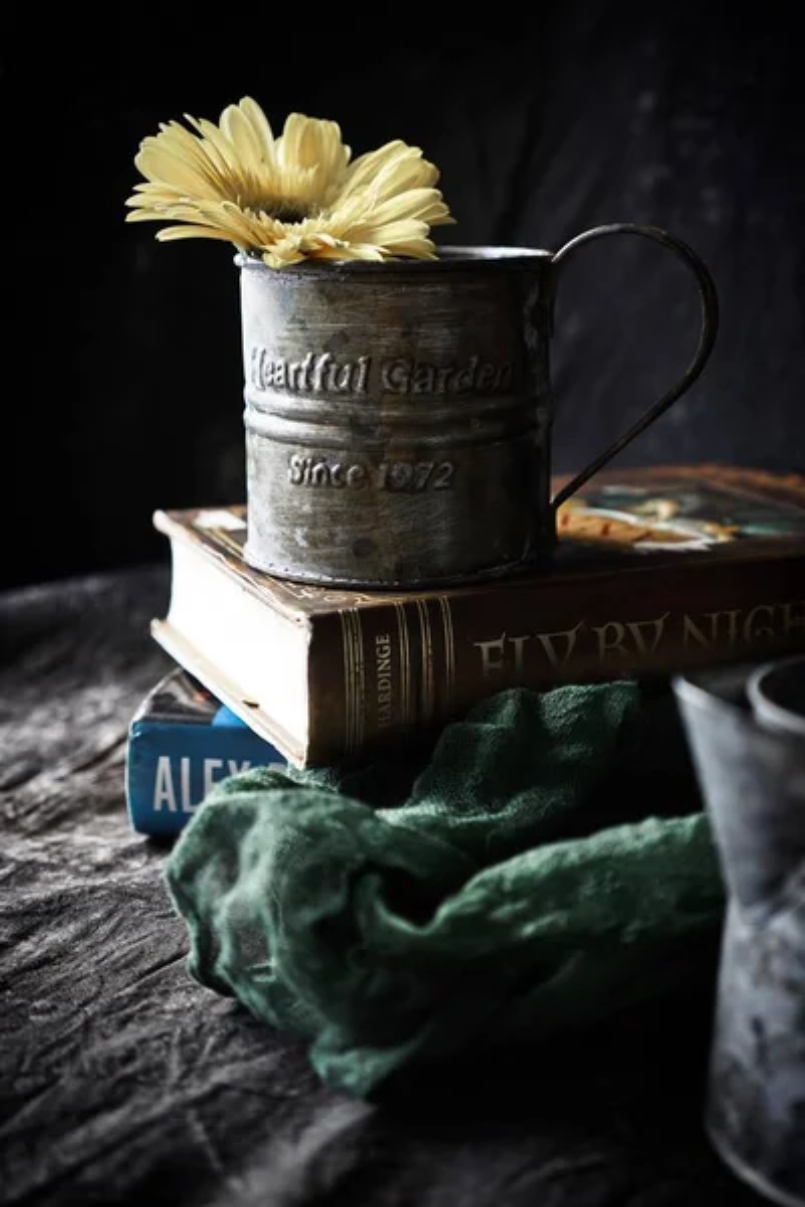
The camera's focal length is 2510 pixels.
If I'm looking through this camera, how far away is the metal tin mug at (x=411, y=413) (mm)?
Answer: From the look of it, the metal tin mug at (x=411, y=413) is 684 millimeters from the camera.
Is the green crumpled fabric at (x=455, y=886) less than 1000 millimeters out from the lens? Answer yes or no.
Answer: Yes.
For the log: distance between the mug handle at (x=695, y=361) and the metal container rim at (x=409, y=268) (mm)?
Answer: The Euclidean distance from the mug handle at (x=695, y=361) to the metal container rim at (x=409, y=268) measures 90 millimeters.
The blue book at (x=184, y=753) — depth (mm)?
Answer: The image puts the blue book at (x=184, y=753) at a depth of 743 millimeters.
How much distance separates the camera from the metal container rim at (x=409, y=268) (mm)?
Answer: The depth of the metal container rim at (x=409, y=268) is 670 millimeters.
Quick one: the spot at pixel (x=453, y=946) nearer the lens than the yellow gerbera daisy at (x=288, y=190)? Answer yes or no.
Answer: Yes.
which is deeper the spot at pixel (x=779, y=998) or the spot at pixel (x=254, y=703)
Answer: Of the spot at pixel (x=779, y=998) and the spot at pixel (x=254, y=703), the one with the larger depth is the spot at pixel (x=254, y=703).
